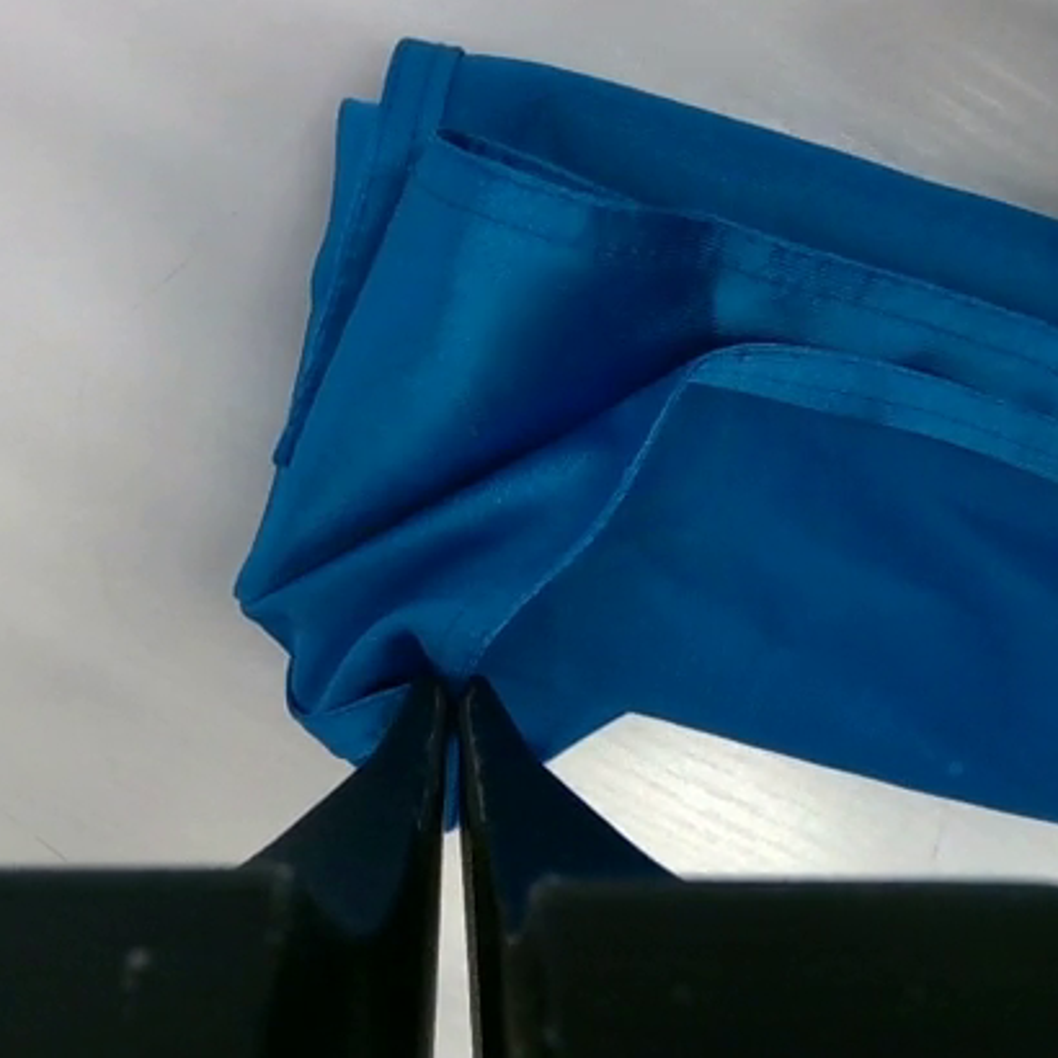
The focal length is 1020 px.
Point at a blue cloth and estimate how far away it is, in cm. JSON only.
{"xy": [703, 419], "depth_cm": 15.4}
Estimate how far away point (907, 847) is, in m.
0.183
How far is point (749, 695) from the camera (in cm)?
16.8
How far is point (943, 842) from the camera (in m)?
0.183
